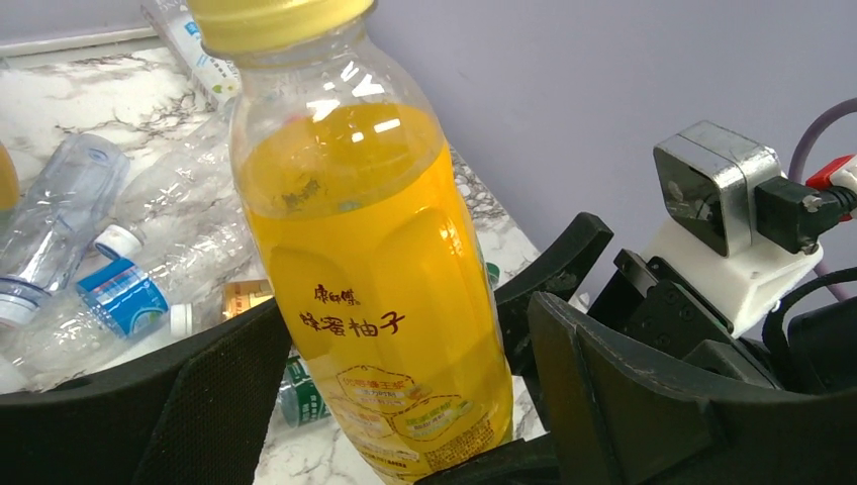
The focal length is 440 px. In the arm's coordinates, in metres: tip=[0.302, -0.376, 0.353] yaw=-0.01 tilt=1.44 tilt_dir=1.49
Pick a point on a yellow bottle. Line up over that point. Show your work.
Yellow bottle: pixel (355, 209)
Where the gripper would land: (411, 302)
Error right in the image: about -0.037 m
Error up in the image: about -0.007 m (measured in the arm's xy plane; from this camera angle, the point appears above the landing spot)
Image right, in the arm's axes = (cos(yaw), sin(yaw)) = (cos(-0.01), sin(-0.01)) = (1.000, -0.010)
Image up, in the arm's axes = (-sin(yaw), cos(yaw)) = (0.010, 1.000)
Move = error right * image right + error up * image up = -0.037 * (1.000, -0.010) + (-0.007) * (0.010, 1.000) = (-0.037, -0.007) m
Goal = tip + move = (0.302, -0.376) + (-0.037, -0.007) = (0.265, -0.383) m
Length of the move = sqrt((-0.037)^2 + (-0.007)^2) = 0.038 m
Already lined up (within 0.02 m)? 0.038 >= 0.02, so no
